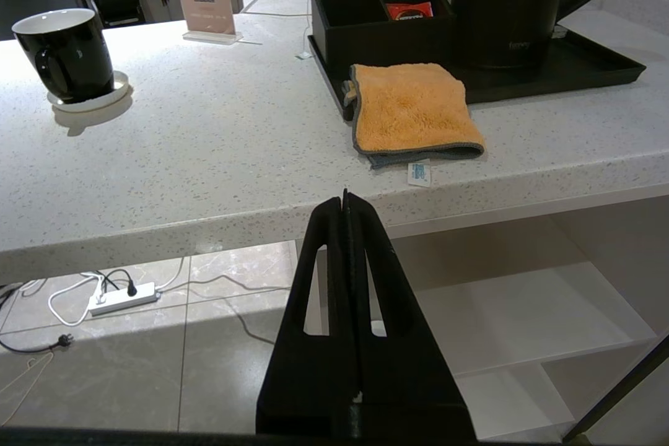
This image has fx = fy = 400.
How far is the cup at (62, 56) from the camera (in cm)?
43.2
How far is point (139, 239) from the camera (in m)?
0.324
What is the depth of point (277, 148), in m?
0.397
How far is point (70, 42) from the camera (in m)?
0.439
